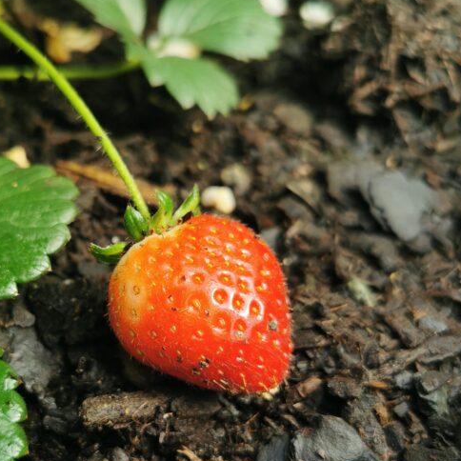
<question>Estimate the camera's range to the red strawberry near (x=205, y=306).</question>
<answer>Close to 20 cm.</answer>
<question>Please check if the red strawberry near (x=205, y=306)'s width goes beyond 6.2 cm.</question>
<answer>Nope.</answer>
